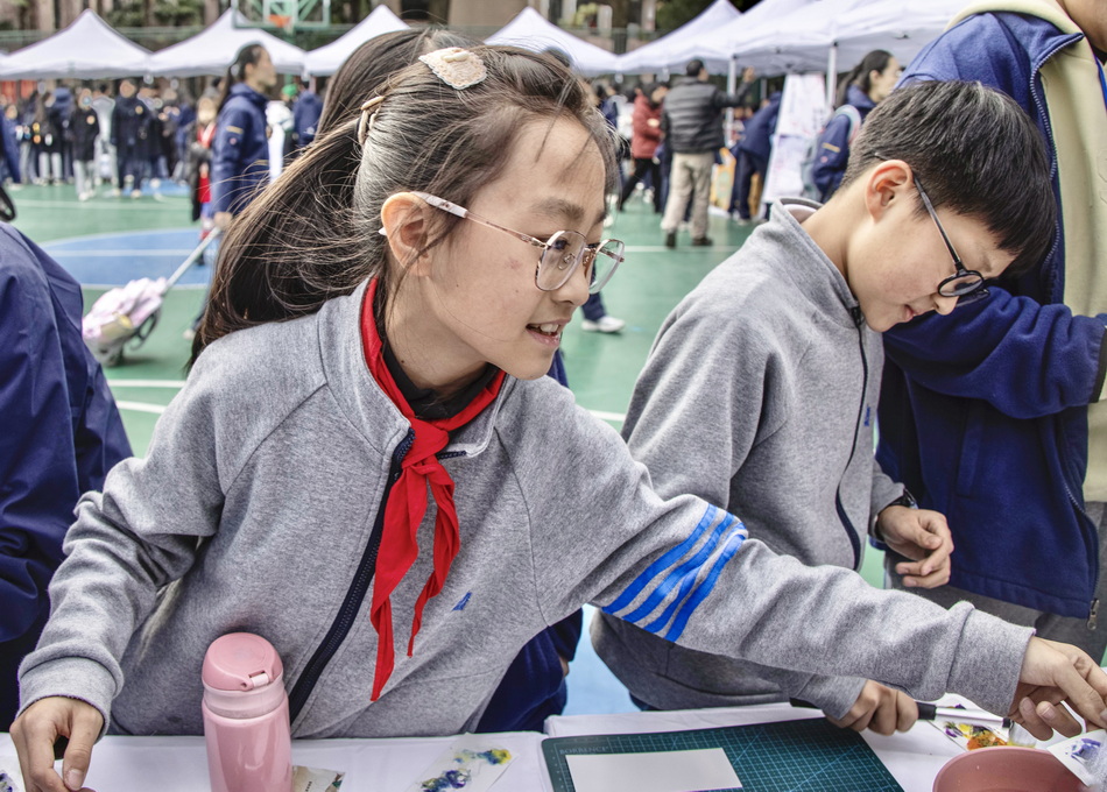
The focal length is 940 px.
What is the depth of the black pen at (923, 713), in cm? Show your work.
Opposite edges: (794, 700), (1011, 723)
True size parallel to the image plane ≈ 28.8 cm
Size in pixels = √((1011 − 794)² + (723 − 700)²) = 218 px
Distance = focal length × true size / size in pixels = 940 × 28.8 / 218 = 124.2 cm
